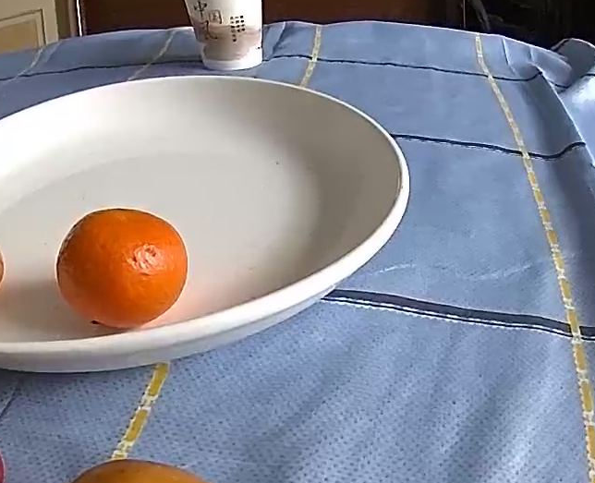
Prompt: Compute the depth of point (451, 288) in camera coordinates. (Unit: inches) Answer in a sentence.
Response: The camera is separated from point (451, 288) by 9.4in.

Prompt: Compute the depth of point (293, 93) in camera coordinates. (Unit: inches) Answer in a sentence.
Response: The camera is separated from point (293, 93) by 13.2in.

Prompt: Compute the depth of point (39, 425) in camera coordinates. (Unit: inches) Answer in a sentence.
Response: The camera is separated from point (39, 425) by 6.8in.

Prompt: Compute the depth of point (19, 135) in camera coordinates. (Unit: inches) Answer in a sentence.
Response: The camera is separated from point (19, 135) by 12.8in.

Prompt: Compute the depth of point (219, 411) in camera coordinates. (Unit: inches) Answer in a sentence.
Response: The camera is separated from point (219, 411) by 7.2in.

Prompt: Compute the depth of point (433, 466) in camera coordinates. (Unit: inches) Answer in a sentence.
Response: The camera is separated from point (433, 466) by 6.5in.

